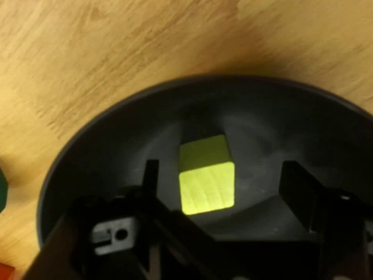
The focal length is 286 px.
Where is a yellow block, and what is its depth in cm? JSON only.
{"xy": [206, 188], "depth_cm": 14.6}
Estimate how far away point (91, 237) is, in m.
0.097
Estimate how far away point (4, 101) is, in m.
0.177
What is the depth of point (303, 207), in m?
0.137
